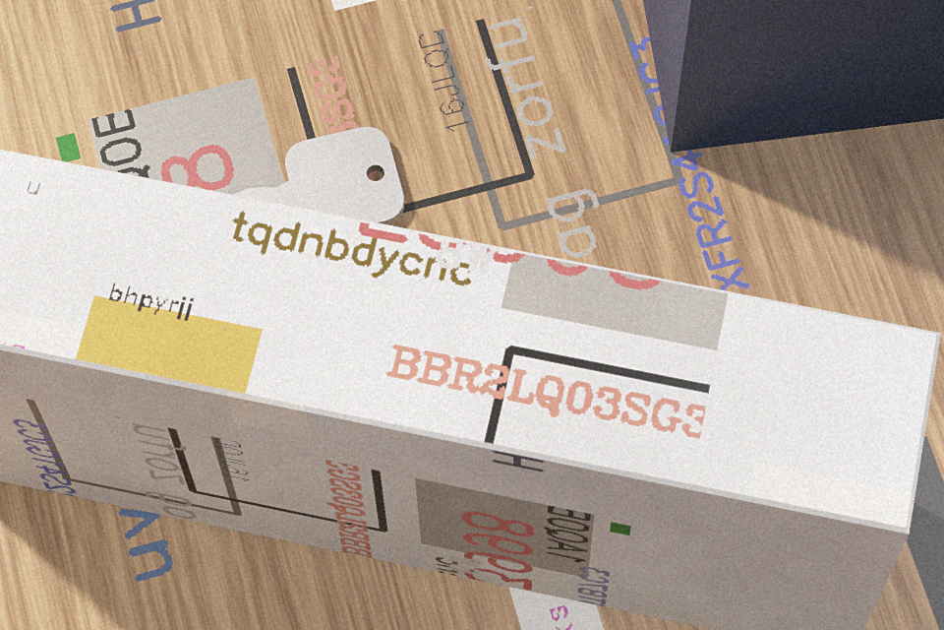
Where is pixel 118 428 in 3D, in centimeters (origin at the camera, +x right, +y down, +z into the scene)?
(-6.7, 2.2, 48.9)

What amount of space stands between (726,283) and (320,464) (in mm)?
116

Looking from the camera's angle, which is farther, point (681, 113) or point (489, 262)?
point (681, 113)

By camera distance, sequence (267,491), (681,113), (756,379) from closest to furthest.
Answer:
(756,379), (267,491), (681,113)

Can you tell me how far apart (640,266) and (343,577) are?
9.4 cm

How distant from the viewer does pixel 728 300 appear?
464 millimetres

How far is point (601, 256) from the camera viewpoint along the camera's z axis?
558 mm

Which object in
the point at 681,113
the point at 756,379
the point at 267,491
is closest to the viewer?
the point at 756,379

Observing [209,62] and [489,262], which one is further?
[209,62]

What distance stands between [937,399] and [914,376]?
0.09 meters

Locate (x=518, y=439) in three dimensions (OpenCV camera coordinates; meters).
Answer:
(0.008, 0.022, 0.454)

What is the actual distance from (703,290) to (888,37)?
0.315 ft

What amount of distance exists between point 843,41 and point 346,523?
14.2 cm

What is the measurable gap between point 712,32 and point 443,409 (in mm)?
111

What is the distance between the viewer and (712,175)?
56.5 centimetres

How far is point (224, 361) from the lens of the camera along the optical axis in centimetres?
46.0

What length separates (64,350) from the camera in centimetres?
46.1

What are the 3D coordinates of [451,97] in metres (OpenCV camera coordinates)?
(-0.005, -0.048, 0.573)

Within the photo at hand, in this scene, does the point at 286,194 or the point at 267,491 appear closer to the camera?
the point at 267,491

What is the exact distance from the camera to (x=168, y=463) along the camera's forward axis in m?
0.50

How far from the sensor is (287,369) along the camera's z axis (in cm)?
45.9

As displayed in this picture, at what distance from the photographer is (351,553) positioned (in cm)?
53.1

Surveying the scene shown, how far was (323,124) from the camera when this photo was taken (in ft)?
1.87
